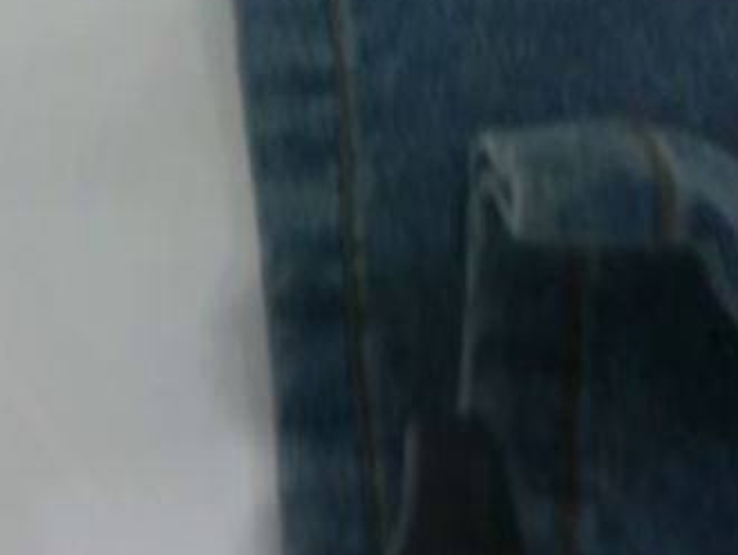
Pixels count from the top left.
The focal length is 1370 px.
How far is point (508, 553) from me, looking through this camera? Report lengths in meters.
Roughly 0.104 m
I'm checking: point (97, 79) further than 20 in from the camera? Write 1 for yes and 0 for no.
0
